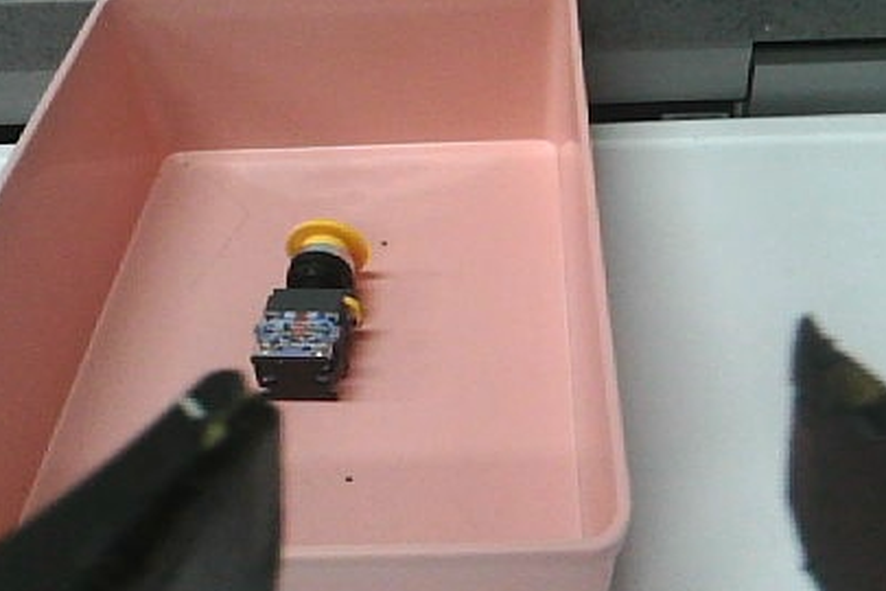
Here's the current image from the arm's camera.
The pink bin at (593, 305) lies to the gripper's right.
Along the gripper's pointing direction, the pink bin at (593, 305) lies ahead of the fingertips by 23.2 centimeters.
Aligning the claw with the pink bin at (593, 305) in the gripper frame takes 2.6 centimeters right and 11.1 centimeters down.
